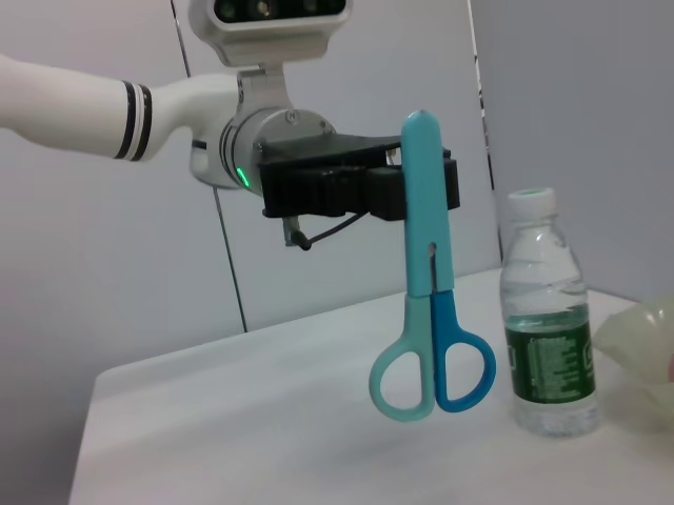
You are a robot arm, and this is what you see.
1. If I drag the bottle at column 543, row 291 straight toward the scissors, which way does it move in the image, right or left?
left
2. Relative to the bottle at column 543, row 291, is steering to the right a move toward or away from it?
toward
